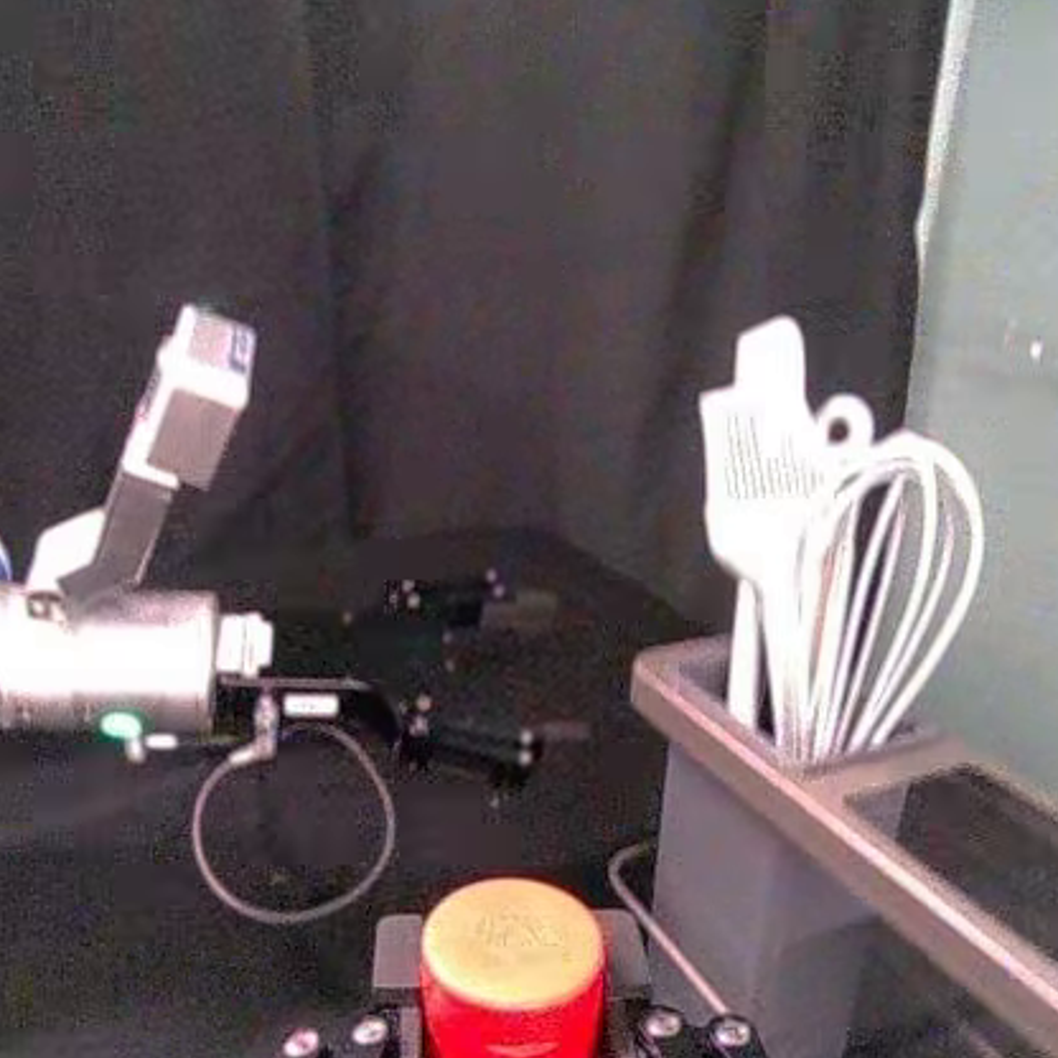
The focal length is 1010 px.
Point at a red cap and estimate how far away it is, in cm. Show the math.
Pixel: (509, 980)
Edge pixels: (423, 994), (601, 994)
Size in the image = 601 − 423 = 178 px
Physical size ≈ 2.3 cm
Distance = focal length × physical size ÷ size in the image = 1010 × 2.3 ÷ 178 = 13.1 cm
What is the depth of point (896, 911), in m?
0.222
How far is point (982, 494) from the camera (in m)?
0.845
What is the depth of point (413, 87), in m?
0.765
